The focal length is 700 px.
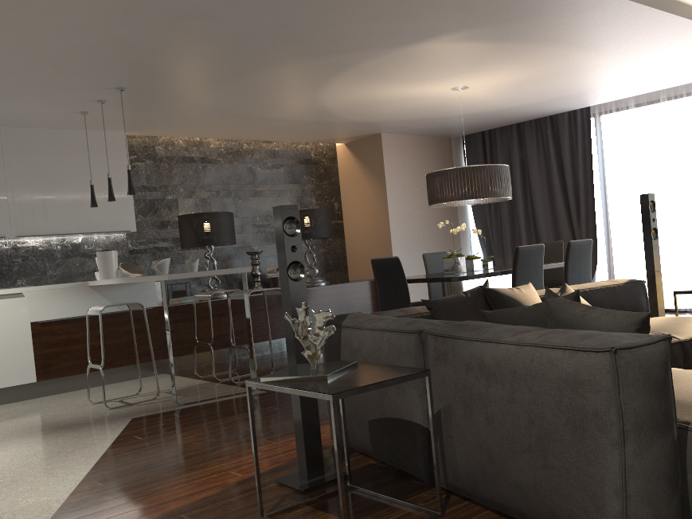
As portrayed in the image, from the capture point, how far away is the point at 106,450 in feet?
14.2

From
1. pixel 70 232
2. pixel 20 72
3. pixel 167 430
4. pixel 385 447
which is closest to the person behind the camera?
pixel 385 447

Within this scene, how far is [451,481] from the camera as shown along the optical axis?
2768 millimetres

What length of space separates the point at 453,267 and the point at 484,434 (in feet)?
12.9

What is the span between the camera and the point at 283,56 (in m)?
5.19

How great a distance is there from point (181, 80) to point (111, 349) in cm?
278

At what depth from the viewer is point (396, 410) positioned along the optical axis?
3075 millimetres

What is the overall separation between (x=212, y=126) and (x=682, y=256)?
5.44 m

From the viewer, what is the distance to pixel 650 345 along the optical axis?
202 centimetres

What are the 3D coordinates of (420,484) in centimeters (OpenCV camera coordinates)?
(32, 97, 301)

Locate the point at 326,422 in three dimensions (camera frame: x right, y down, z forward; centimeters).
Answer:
(-12, 101, 438)

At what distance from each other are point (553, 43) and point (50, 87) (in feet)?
12.7

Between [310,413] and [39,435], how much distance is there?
261cm

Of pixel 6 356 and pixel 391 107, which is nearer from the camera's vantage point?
pixel 6 356

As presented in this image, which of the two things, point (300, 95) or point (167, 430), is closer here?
point (167, 430)

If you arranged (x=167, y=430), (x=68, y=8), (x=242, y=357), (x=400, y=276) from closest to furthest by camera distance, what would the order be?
(x=68, y=8) < (x=167, y=430) < (x=400, y=276) < (x=242, y=357)

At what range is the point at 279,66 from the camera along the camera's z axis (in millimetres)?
5443

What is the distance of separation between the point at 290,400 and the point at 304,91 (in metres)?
2.76

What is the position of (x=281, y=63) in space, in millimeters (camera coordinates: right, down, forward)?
(-475, -1473, 5359)

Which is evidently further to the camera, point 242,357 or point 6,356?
point 242,357

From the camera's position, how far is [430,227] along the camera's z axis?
921 cm

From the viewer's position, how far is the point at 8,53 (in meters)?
4.76

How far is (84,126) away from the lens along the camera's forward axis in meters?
7.12
